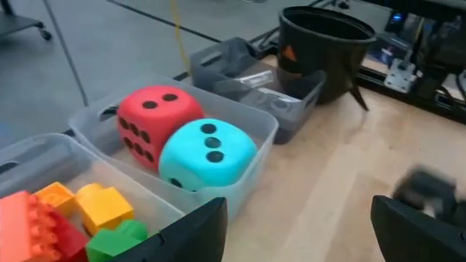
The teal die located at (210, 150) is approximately 0.08 meters in width.
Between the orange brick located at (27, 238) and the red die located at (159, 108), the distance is 0.17 meters.
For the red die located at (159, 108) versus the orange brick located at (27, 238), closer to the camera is the orange brick.
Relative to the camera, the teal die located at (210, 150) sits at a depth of 0.28 meters.
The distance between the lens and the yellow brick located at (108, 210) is 0.24 meters.
